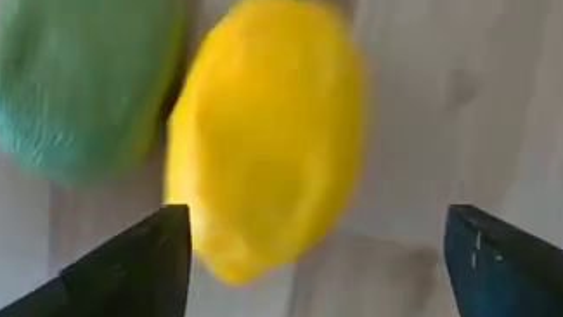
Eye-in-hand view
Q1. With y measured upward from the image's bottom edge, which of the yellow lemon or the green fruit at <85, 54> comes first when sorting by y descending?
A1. the green fruit

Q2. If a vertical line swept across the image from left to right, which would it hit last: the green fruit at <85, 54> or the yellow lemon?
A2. the yellow lemon

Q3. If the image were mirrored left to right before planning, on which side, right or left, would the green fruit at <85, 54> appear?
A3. right

